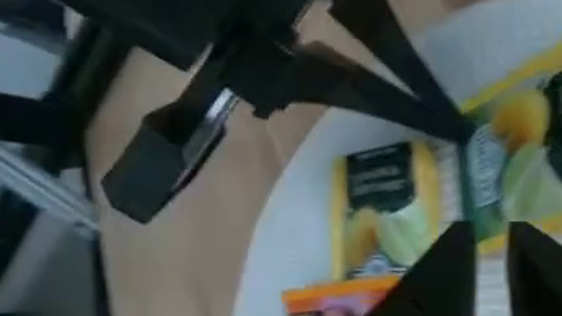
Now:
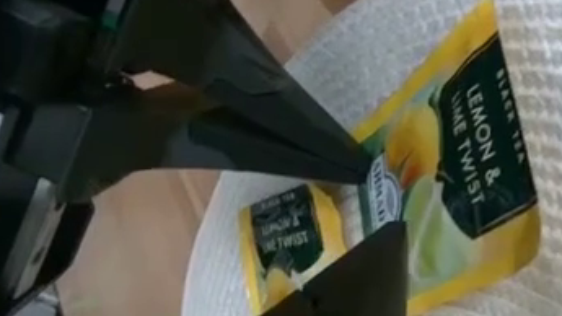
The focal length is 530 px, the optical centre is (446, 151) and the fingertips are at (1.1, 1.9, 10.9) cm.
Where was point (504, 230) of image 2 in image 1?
out of view
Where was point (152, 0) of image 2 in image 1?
out of view
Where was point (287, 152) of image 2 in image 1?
[414, 108]
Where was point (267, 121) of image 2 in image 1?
[401, 82]
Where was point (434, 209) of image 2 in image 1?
[535, 166]
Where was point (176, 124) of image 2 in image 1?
[345, 71]
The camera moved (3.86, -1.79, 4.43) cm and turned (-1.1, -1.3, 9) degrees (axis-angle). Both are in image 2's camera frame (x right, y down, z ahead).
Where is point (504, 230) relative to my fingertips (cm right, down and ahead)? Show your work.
In image 1: out of view, so can't triangulate
Depth by eye ≈ 13.3 cm
Right of the camera = (x − centre x) × depth / focal length = (504 − 446) × 13.3 / 530 = 1.5 cm
Down from the camera = (y − centre y) × depth / focal length = (230 − 151) × 13.3 / 530 = 2.0 cm
Offset = (right, down, depth) − fingertips = (1.5, 2.0, 13.3) − (1.1, 1.9, 10.9) = (0.4, 0.1, 2.4) cm
Would closing now pinch that exact spot? no
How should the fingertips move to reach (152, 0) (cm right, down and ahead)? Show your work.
In image 1: out of view, so can't triangulate
Depth by eye ≈ 13.5 cm
Right of the camera = (x − centre x) × depth / focal length = (152 − 446) × 13.5 / 530 = -7.5 cm
Down from the camera = (y − centre y) × depth / focal length = (0 − 151) × 13.5 / 530 = -3.8 cm
Offset = (right, down, depth) − fingertips = (-7.5, -3.8, 13.5) − (1.1, 1.9, 10.9) = (-8.6, -5.7, 2.6) cm
Would closing now pinch that exact spot? no
